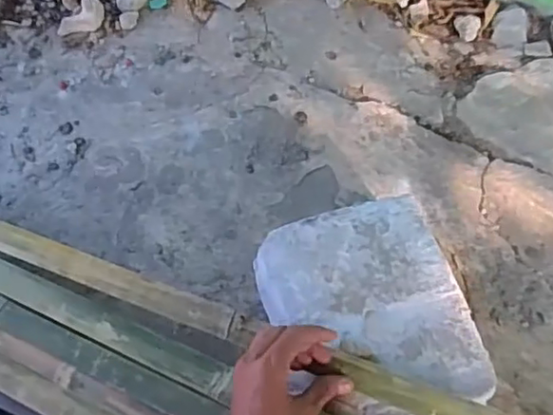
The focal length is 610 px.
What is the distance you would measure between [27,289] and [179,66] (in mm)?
442

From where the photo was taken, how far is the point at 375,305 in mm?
655

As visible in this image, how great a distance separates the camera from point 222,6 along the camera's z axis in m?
0.995

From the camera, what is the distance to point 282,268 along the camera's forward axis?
2.207ft

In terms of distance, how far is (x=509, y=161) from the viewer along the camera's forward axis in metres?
0.871

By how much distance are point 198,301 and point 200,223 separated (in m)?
0.179

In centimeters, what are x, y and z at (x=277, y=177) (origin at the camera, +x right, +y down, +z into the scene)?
(-0.2, -4.5, 84.4)

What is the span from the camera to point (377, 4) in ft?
3.359

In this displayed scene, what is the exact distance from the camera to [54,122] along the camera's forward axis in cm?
88.7

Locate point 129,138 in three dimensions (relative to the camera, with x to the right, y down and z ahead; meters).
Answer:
(-0.221, -0.105, 0.872)

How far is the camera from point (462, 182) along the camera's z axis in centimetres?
84.6

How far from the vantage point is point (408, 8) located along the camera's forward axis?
1.023m

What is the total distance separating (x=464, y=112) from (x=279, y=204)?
315mm

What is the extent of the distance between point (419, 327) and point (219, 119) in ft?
1.378

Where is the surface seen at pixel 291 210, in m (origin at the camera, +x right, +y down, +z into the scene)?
(0.015, 0.000, 0.825)

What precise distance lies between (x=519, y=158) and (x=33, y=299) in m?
0.661

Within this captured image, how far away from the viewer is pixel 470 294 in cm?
77.9
